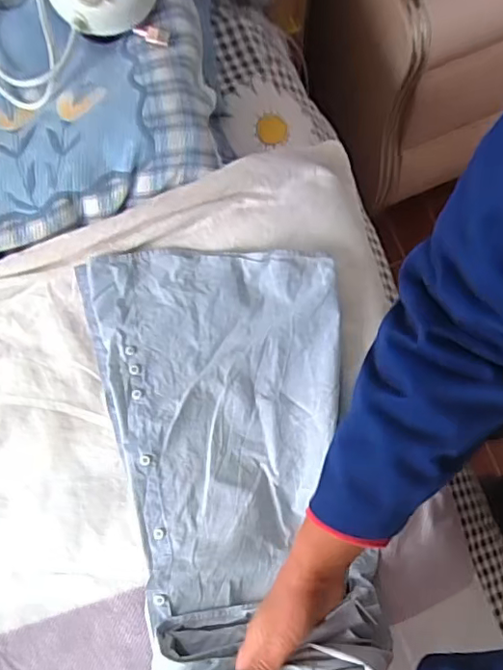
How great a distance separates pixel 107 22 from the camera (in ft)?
2.320

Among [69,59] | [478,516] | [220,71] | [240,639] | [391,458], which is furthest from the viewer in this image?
[220,71]

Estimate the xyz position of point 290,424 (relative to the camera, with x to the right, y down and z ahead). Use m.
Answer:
(0.044, 0.109, 0.582)

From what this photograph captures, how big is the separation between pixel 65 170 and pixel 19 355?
0.200m

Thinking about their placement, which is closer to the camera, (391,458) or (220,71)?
(391,458)

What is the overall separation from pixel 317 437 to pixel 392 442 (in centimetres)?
21.7

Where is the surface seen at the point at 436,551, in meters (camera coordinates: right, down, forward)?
(0.203, 0.240, 0.538)

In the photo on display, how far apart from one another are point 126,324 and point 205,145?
0.211m

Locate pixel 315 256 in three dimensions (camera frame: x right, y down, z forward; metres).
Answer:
(0.073, -0.064, 0.645)

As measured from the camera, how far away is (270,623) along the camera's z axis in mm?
356

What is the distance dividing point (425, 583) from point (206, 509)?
24.6 centimetres

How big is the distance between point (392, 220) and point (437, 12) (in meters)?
0.442

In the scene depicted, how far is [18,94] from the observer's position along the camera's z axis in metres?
0.708

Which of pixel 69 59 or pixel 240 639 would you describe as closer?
pixel 240 639

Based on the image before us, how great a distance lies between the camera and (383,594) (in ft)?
1.622

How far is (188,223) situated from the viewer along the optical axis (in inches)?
26.78

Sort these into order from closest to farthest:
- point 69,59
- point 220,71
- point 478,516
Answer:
point 478,516, point 69,59, point 220,71

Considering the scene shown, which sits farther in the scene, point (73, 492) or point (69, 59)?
point (69, 59)

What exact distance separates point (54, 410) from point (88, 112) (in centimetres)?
31.3

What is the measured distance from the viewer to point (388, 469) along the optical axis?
34.8cm

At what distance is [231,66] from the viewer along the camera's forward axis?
2.687ft

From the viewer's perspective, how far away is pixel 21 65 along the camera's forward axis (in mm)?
737

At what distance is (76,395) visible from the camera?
618mm
